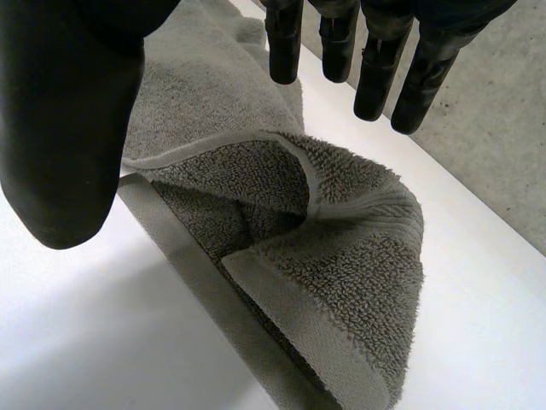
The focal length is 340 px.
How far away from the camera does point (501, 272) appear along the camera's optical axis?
410 millimetres

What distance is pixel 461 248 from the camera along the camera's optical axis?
0.403 m

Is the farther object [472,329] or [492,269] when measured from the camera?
[492,269]

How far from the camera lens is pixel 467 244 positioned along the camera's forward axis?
41.5 centimetres

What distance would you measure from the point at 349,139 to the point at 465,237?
0.646 feet

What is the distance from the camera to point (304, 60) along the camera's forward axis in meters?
0.624

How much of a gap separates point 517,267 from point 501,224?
106 millimetres

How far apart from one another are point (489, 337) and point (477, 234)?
18.5 cm

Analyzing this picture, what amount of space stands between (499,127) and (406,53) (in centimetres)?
19.5

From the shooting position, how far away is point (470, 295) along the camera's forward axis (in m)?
0.341

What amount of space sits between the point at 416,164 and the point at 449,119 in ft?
0.363

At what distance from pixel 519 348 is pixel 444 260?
102mm

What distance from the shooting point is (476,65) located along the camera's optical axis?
0.522 metres

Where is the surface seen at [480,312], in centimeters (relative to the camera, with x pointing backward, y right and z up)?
(-32.9, 20.8, -10.9)

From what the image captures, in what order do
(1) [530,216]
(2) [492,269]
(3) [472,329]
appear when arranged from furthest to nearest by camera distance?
(1) [530,216] > (2) [492,269] > (3) [472,329]

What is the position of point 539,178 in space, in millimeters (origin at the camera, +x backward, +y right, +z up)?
(-508, 411, 35)

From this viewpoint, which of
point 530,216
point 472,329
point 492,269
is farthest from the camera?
point 530,216

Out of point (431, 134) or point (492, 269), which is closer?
point (492, 269)

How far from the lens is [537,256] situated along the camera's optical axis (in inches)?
19.90

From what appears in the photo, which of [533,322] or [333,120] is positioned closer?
[533,322]

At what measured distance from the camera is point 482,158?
0.547 metres

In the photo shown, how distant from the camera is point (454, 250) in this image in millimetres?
388

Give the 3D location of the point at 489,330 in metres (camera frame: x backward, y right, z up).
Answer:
(-0.317, 0.209, -0.122)
